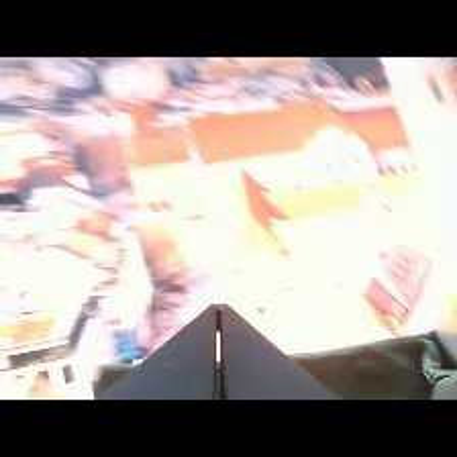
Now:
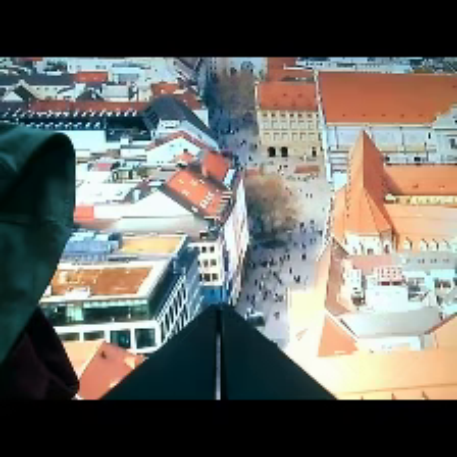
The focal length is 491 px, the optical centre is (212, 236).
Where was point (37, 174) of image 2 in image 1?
out of view
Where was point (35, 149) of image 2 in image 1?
out of view
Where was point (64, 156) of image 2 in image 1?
out of view
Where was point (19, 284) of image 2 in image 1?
out of view
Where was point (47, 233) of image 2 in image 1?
out of view
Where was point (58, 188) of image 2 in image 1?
out of view
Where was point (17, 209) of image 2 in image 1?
out of view
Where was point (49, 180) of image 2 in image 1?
out of view
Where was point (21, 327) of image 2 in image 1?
out of view
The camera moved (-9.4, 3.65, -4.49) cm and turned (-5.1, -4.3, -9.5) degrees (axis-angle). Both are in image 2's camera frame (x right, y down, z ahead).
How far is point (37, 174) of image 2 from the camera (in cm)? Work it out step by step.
Match in image 1: out of view, so can't triangulate
Depth ≈ 44.4 cm
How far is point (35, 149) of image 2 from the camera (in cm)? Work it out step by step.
Match in image 1: out of view, so can't triangulate
Depth ≈ 43.9 cm
